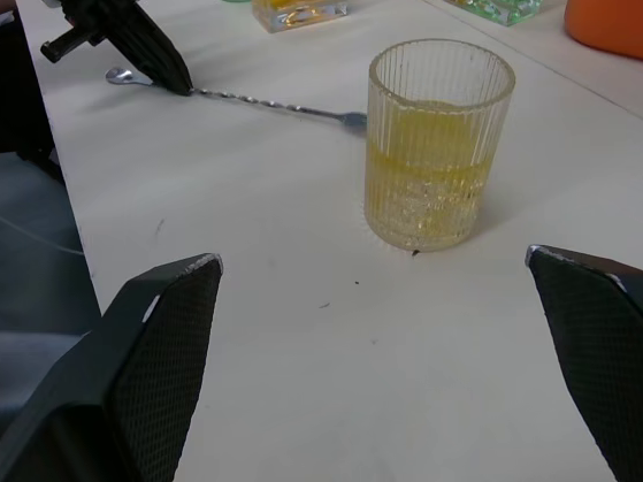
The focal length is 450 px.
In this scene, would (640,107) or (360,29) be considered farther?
(360,29)

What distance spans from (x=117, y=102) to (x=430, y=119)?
0.270 m

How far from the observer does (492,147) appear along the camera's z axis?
22.4cm

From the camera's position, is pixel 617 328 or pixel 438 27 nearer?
pixel 617 328

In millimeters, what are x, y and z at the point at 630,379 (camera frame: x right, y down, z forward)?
(48, 22, 69)

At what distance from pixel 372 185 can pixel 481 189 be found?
5.9cm

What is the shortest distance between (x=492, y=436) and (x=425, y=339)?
50 millimetres

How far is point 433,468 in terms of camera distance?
17.4cm

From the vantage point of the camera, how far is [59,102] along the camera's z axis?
0.370 meters

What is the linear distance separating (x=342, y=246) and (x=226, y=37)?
0.972 feet

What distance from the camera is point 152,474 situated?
6.7 centimetres

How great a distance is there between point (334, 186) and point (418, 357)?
124 millimetres

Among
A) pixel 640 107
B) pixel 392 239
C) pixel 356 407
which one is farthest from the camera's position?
pixel 640 107

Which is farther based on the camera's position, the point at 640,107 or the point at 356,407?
the point at 640,107

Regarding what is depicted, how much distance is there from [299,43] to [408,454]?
0.375 metres

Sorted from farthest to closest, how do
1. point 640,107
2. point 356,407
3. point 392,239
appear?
point 640,107, point 392,239, point 356,407

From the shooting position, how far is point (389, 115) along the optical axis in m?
0.211

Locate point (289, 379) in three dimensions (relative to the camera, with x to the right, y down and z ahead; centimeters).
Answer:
(-1.4, 6.1, 20.1)

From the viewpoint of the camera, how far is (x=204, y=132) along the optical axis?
1.082 feet

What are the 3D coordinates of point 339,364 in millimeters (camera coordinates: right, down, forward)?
(8, 56, 206)

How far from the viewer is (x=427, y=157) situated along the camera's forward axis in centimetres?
22.0

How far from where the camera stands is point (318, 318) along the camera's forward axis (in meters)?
0.223

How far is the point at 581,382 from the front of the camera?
0.083 metres
